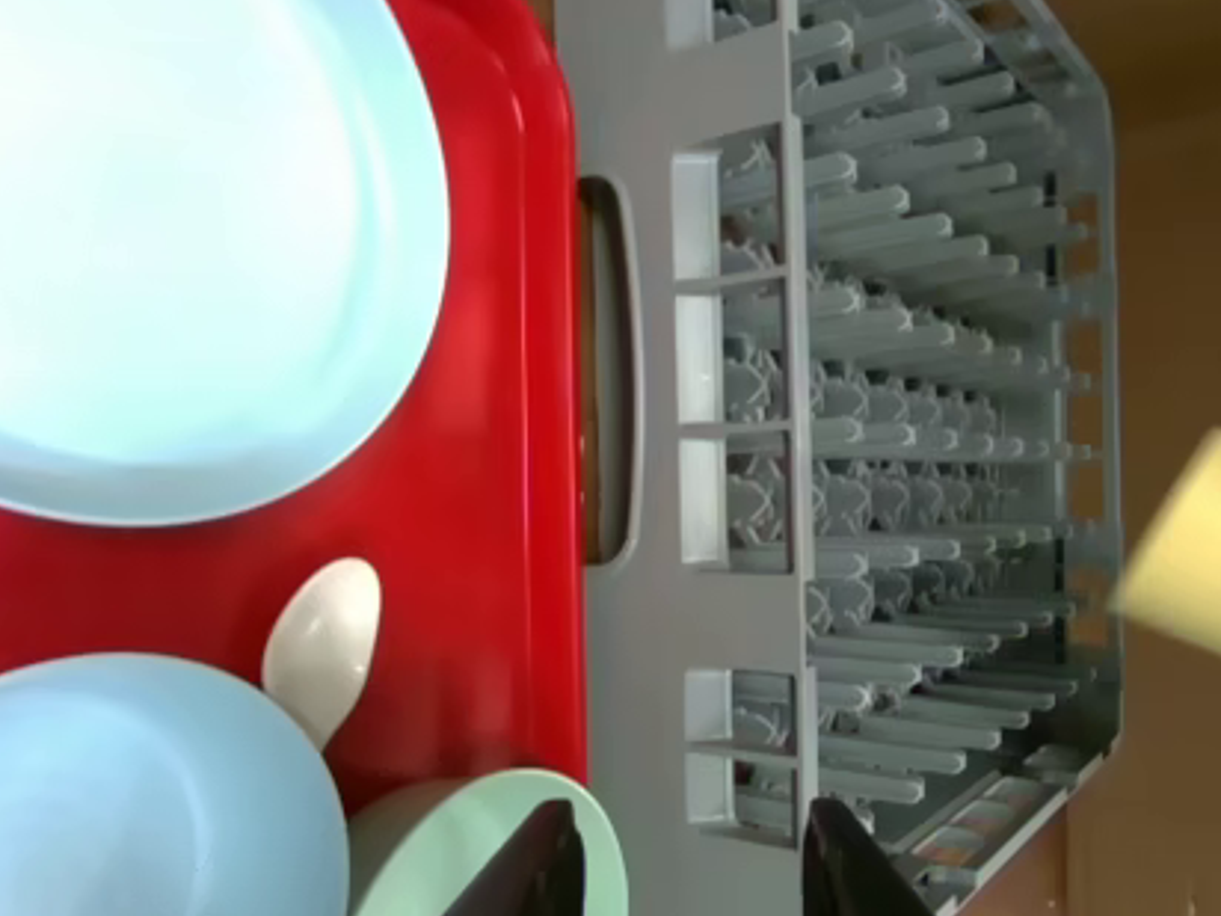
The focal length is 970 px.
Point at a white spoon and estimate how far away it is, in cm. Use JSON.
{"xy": [321, 647], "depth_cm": 27.7}
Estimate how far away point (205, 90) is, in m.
0.257
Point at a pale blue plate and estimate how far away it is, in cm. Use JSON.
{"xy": [57, 873], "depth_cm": 22.6}
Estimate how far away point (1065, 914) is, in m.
0.926
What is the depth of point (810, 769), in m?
0.325
